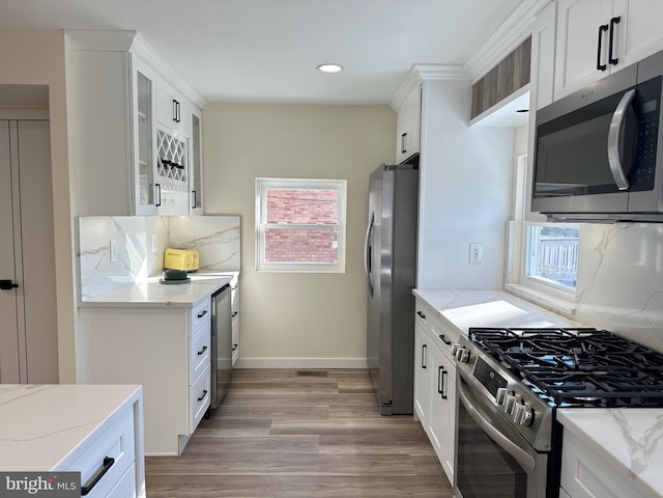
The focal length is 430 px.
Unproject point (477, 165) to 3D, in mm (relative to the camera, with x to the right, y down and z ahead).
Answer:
(995, -570, 2951)

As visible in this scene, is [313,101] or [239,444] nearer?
[239,444]

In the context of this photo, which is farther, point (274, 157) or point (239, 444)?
point (274, 157)

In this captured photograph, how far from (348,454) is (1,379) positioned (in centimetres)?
228

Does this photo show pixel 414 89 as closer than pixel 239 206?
Yes

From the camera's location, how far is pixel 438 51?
2.60m

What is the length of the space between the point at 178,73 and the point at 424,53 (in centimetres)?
170

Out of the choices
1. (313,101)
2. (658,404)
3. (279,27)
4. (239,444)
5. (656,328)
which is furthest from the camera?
(313,101)

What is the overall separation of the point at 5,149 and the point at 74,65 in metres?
0.75

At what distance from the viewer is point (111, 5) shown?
81.4 inches

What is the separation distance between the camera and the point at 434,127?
9.61 feet

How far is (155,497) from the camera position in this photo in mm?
2193

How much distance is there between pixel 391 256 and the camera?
301 cm

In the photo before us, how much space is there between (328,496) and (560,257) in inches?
73.9

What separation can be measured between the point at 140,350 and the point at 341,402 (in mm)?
1564

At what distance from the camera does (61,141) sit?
238 centimetres

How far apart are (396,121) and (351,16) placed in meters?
1.88

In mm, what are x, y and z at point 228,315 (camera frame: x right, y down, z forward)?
(-804, 521, 3369)

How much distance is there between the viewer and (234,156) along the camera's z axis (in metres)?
3.93

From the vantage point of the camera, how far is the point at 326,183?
13.3 ft

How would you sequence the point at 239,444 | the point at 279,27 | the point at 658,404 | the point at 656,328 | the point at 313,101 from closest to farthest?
the point at 658,404 → the point at 656,328 → the point at 279,27 → the point at 239,444 → the point at 313,101

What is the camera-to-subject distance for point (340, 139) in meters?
3.96

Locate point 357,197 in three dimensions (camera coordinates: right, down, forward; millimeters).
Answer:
(245, -475, 3998)
